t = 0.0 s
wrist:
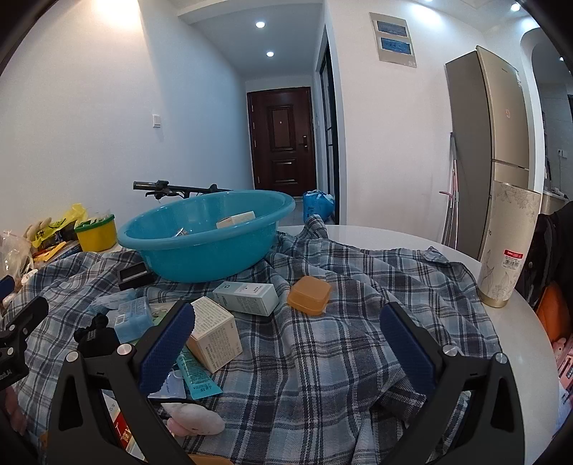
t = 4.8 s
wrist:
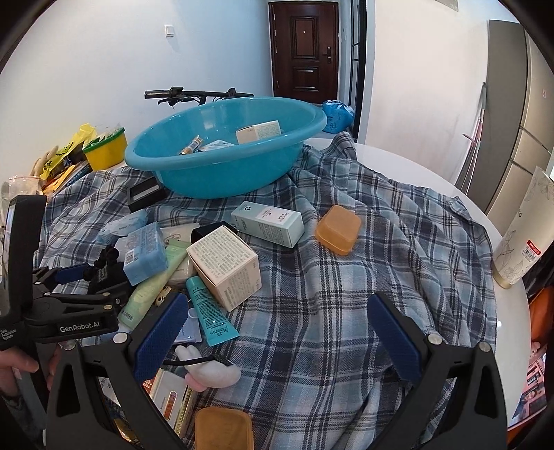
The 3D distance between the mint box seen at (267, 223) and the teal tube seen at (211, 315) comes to 10 centimetres.
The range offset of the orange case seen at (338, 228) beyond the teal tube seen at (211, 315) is 3 centimetres.
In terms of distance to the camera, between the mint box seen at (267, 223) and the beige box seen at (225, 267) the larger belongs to the mint box.
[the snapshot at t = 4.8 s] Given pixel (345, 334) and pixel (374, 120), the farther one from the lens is pixel (374, 120).
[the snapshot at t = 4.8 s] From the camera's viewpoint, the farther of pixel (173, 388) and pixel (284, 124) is pixel (284, 124).
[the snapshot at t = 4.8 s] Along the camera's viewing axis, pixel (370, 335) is 14 centimetres out.
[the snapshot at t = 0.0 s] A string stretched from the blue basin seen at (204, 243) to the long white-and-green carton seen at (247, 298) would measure 9 centimetres.
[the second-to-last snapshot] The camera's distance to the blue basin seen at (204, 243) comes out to 27 centimetres.
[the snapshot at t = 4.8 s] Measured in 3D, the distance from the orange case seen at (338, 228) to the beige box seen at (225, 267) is 11 centimetres.
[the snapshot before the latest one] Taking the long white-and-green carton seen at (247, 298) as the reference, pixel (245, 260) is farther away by 10 centimetres.
